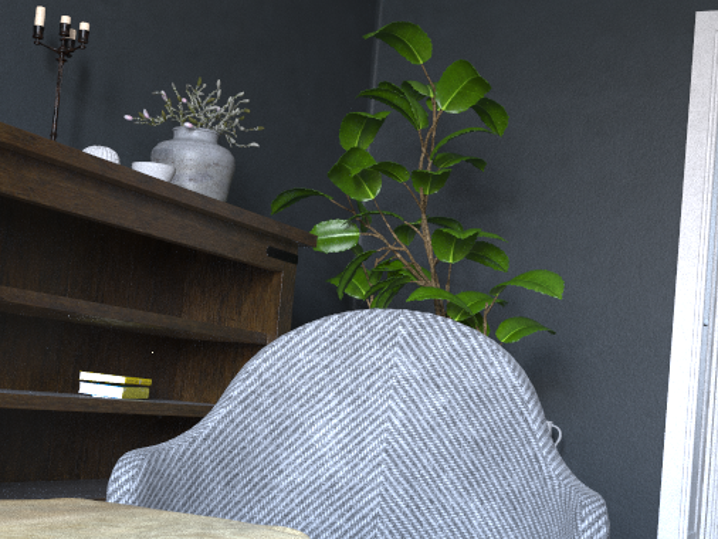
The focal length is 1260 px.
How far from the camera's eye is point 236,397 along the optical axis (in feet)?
5.96

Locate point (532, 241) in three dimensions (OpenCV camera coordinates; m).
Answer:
(0.70, -0.11, 5.07)

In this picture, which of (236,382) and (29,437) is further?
(29,437)

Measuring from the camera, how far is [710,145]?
15.8 ft

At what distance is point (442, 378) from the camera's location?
6.14 feet

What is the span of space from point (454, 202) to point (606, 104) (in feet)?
2.39

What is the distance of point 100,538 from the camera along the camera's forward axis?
36.8 inches

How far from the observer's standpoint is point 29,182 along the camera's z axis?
9.08 ft

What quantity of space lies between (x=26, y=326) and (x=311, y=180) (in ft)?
5.97

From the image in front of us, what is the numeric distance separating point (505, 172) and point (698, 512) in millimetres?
1715

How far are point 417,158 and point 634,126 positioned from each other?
918 millimetres

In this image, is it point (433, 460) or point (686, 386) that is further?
point (686, 386)

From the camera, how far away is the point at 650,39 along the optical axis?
498 centimetres

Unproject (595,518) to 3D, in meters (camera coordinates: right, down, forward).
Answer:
(0.29, 0.31, 1.54)

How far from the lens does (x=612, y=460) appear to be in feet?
15.8

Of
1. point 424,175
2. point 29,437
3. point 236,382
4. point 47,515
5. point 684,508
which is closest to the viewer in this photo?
point 47,515

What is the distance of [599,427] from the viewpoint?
15.9 ft

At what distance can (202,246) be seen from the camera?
3428mm

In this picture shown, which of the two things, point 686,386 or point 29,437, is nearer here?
point 29,437

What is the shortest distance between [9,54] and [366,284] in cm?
156

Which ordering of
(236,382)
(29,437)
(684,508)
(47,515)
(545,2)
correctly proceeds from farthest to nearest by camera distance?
(545,2)
(684,508)
(29,437)
(236,382)
(47,515)

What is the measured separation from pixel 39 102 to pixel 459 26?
235 centimetres

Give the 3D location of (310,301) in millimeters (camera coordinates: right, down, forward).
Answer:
(-194, 127, 4991)
